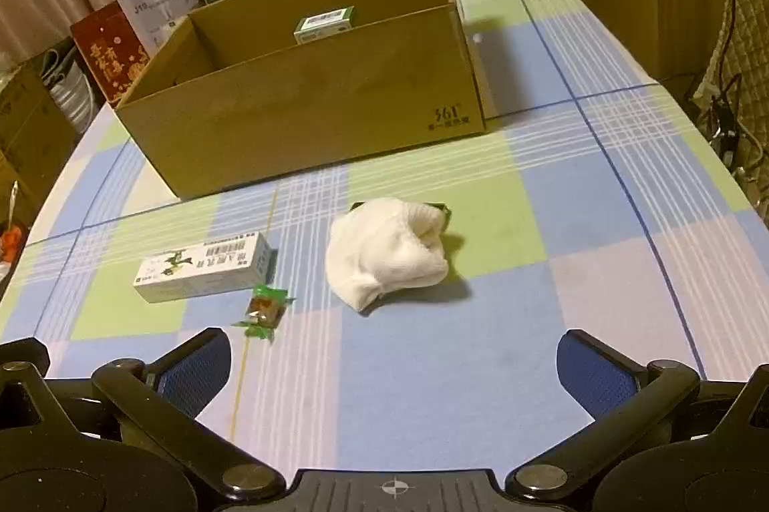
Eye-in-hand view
> To hide the part of the cardboard box seen at x=234, y=102, which half of the photo should you cover, the left or right?
left
> For the sentence 'the white cloth seen at x=386, y=247 is ___ than the cardboard box seen at x=234, y=102', which word would give a correct statement, smaller or bigger?
smaller
> If you could just squeeze the white cloth seen at x=386, y=247 through an opening, would the cardboard box seen at x=234, y=102 make it through that same opening?
no
